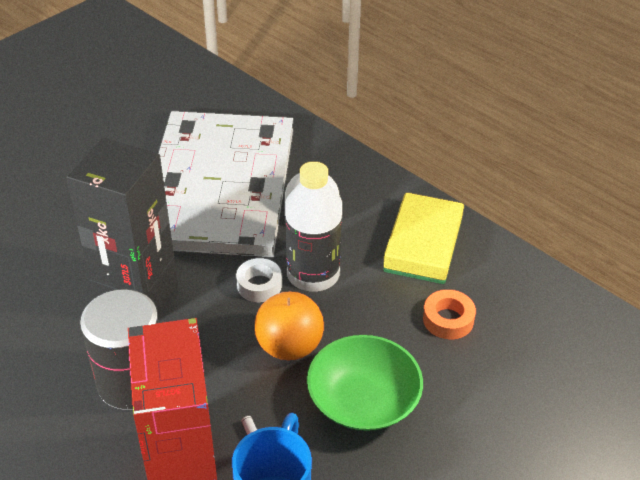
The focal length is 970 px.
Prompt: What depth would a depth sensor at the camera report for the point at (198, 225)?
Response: 46.1in

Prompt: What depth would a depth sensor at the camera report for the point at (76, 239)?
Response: 46.4in

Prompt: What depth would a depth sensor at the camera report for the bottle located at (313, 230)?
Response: 41.5in

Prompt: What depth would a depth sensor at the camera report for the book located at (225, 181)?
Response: 48.4in

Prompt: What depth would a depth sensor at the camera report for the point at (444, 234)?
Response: 45.3in

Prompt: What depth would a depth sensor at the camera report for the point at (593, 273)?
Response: 88.9in

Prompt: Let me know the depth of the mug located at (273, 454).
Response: 36.2in

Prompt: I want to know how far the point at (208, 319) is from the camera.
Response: 43.0in

